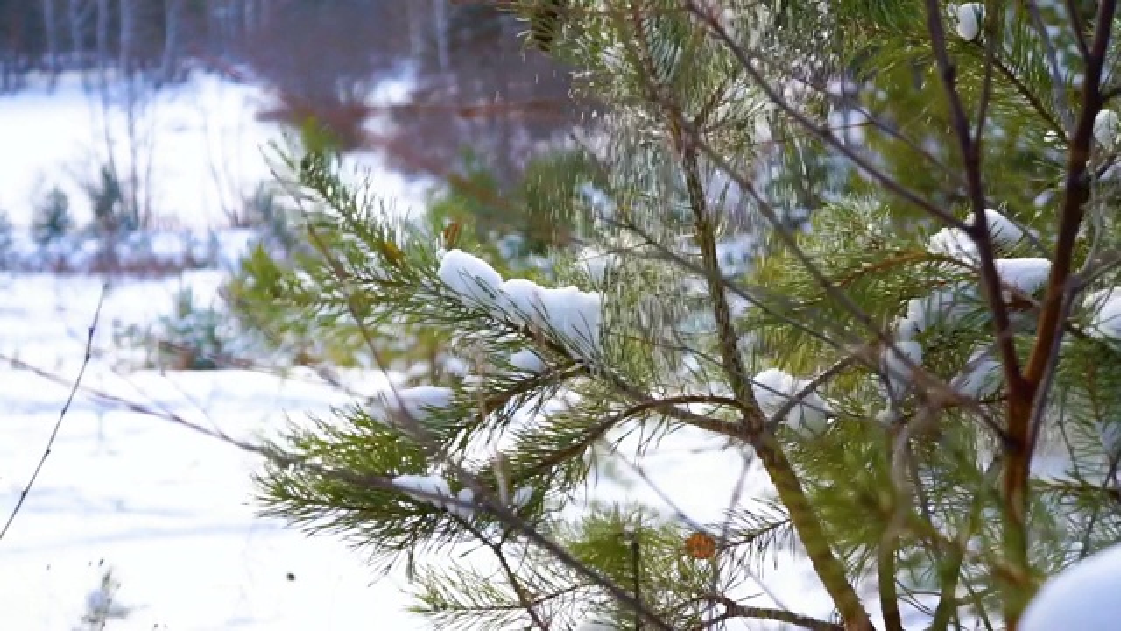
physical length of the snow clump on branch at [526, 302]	0.17 meters
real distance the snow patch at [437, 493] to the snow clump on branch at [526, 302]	0.27 meters
